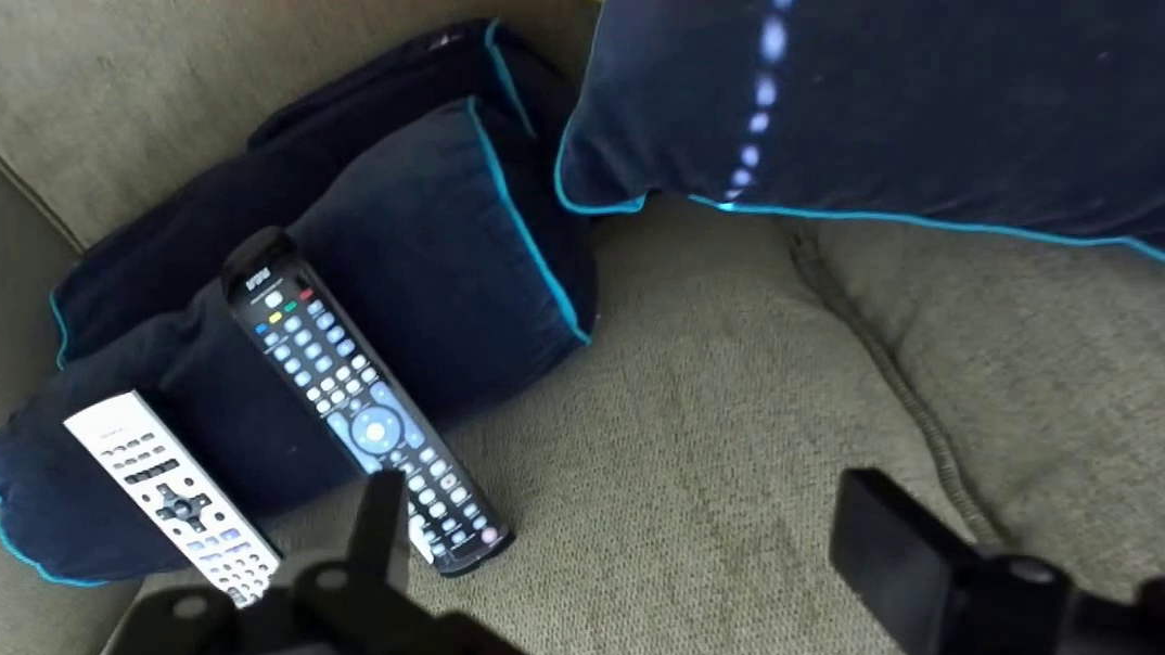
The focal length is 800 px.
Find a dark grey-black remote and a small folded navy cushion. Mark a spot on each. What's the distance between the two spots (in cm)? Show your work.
Dark grey-black remote: at (362, 402), depth ~ 40.9 cm
Small folded navy cushion: at (460, 293), depth ~ 41.0 cm
Gap across the image ~ 7.6 cm
Depth gap = 41.0 - 40.9 = 0.1 cm
Distance = sqrt(gap across the image**2 + depth gap**2) = sqrt(7.6**2 + 0.1**2) = 7.6 cm
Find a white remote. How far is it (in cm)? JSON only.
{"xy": [173, 500], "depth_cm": 43.8}
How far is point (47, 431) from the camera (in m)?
0.470
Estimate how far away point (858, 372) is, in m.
0.470
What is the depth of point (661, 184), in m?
0.398
